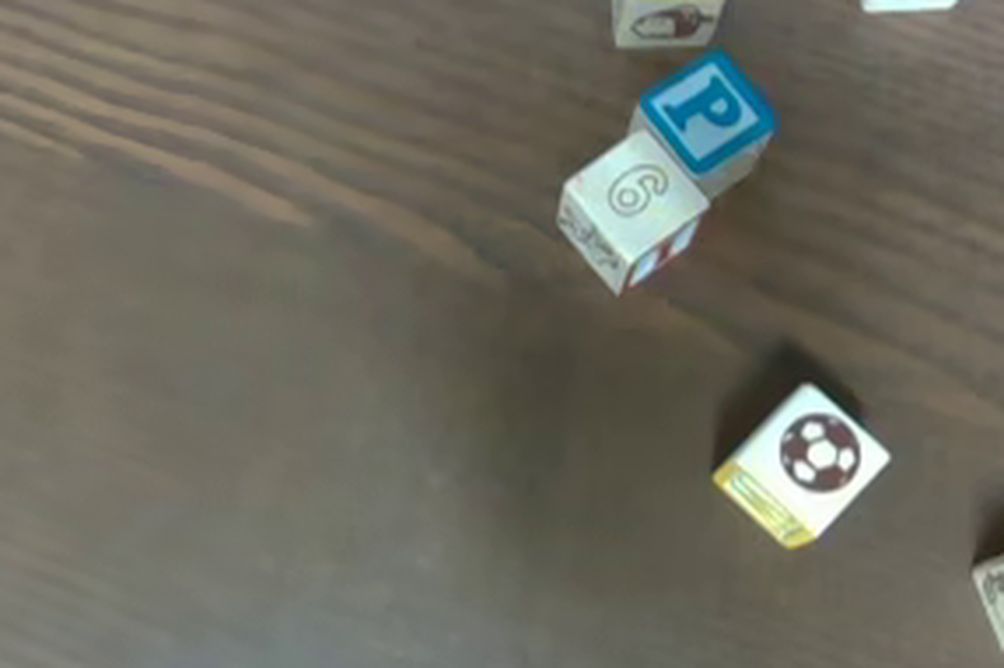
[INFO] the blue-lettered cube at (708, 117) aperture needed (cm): 3.4
